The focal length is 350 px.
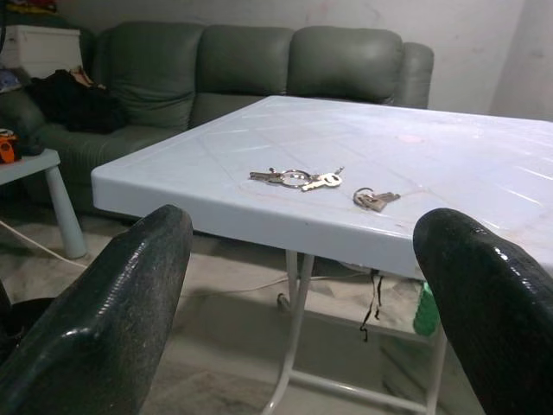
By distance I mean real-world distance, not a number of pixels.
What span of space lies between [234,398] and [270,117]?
0.700 meters

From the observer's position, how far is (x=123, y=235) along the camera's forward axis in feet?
0.250

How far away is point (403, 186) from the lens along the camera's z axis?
1.350 ft

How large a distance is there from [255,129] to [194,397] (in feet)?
2.300

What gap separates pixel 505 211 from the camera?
0.362 meters

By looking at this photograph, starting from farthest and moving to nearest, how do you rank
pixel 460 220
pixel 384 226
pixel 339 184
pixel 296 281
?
pixel 296 281, pixel 339 184, pixel 384 226, pixel 460 220

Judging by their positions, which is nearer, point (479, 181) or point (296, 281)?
point (479, 181)

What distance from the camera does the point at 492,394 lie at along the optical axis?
0.069 metres

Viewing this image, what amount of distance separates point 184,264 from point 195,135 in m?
0.492

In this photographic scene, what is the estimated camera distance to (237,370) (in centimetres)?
98.1

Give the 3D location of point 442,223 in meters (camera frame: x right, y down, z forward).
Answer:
(0.043, 0.005, 0.092)

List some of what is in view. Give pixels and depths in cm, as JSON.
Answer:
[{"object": "small key", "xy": [373, 197], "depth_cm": 37.2}]

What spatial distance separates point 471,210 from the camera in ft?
1.176

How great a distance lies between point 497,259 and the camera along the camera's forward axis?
0.070 meters

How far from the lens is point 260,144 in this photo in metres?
0.537

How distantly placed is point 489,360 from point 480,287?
0.046ft

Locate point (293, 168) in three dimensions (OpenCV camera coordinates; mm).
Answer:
(22, -43, 446)

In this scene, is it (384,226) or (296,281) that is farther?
(296,281)
